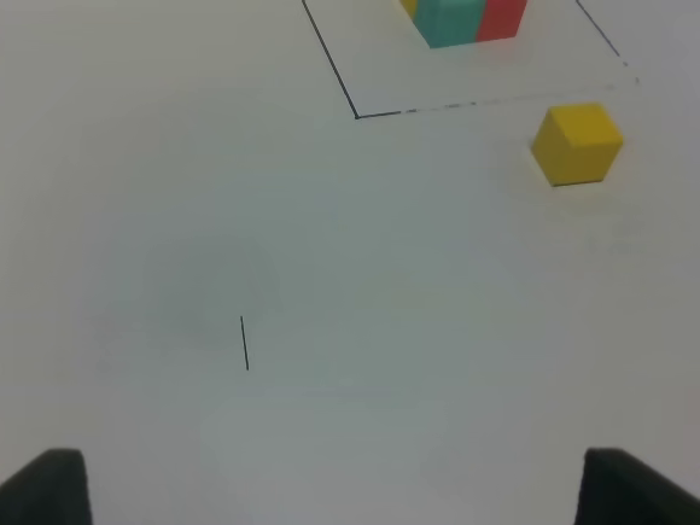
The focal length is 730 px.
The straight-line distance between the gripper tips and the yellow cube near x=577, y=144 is 0.414 metres.
